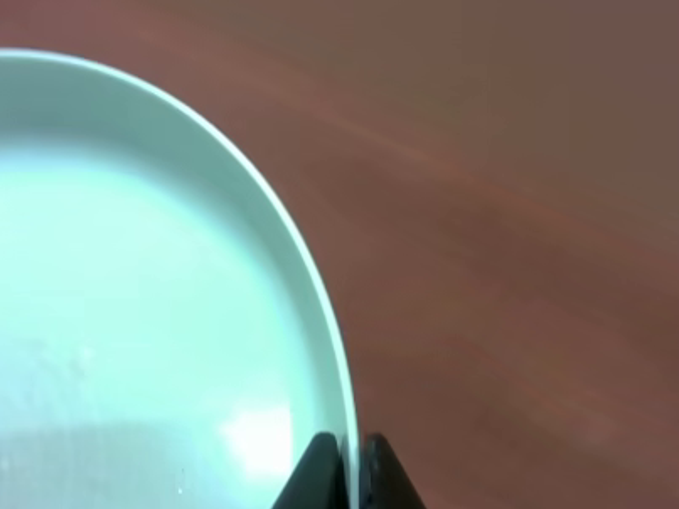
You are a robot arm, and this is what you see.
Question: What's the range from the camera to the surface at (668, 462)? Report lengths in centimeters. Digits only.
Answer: 26.3

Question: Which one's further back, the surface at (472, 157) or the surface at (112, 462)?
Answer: surface at (472, 157)

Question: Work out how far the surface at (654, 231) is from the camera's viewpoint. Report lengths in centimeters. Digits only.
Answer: 36.8

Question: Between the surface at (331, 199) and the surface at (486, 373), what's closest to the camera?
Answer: surface at (486, 373)

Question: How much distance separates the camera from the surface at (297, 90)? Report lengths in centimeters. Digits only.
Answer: 40.2

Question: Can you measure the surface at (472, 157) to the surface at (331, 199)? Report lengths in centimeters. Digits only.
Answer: 12.0

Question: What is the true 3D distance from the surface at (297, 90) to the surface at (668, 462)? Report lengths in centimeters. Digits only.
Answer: 32.5

